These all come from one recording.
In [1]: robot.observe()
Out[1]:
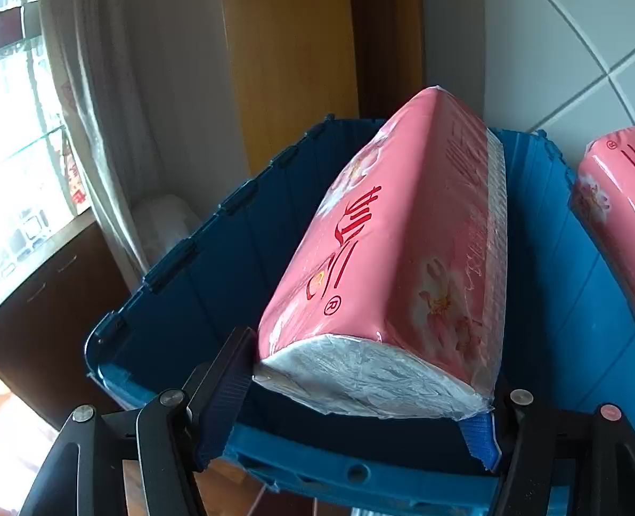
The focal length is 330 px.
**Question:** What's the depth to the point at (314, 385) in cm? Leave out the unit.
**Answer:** 9.3

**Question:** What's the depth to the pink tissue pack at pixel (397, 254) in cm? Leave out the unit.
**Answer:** 7.3

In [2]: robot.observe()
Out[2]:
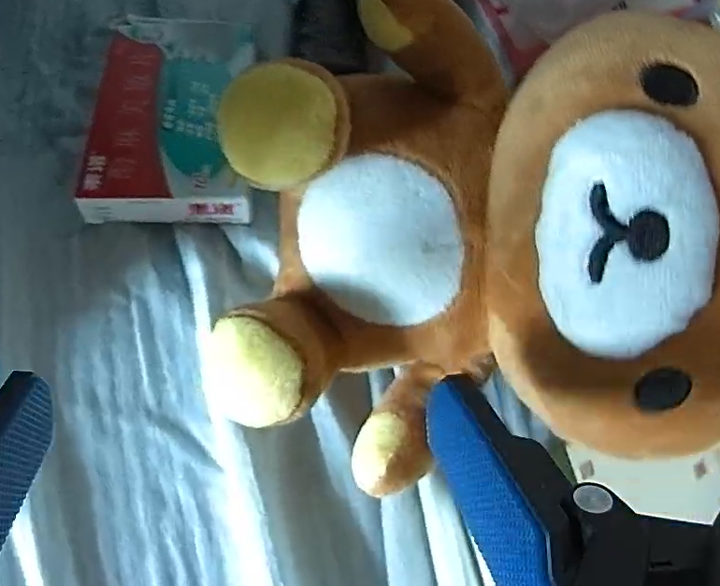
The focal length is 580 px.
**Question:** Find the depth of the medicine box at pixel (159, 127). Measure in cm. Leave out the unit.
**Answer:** 21.7

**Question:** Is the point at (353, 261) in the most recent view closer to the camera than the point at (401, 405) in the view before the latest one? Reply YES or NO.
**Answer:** NO.

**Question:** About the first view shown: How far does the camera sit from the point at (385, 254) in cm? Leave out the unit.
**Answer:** 7.4

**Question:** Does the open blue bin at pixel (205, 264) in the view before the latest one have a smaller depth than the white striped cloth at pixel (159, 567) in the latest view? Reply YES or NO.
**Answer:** NO.

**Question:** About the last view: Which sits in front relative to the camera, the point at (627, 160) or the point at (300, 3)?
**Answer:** point at (627, 160)

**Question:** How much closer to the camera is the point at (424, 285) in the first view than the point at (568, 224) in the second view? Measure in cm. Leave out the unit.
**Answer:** 3.3

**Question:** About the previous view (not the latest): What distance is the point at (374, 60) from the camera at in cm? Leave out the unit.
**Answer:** 55.5

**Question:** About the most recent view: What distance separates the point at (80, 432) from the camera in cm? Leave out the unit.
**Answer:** 18.7

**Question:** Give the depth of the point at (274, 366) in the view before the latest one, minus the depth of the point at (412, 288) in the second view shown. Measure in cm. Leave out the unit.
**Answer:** -5.2

